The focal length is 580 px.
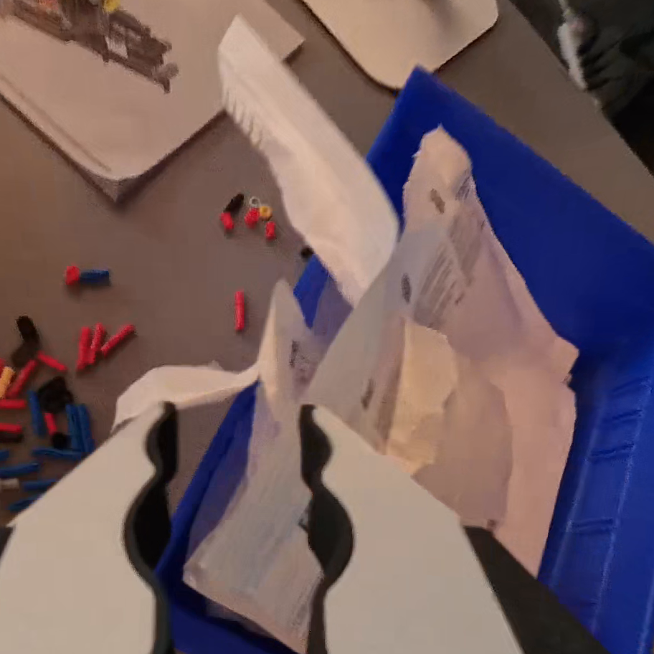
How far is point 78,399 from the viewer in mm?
284

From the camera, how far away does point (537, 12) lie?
188.4cm

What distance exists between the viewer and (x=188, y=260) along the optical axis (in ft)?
1.144

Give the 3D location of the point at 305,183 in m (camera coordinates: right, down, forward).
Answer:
(-0.011, -0.053, 0.254)

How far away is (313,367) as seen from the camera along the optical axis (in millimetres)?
224

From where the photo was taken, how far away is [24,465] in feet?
0.833

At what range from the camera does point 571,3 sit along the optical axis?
1910 millimetres

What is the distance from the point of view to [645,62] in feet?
6.349

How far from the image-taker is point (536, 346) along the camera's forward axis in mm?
399

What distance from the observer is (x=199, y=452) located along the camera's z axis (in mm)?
300
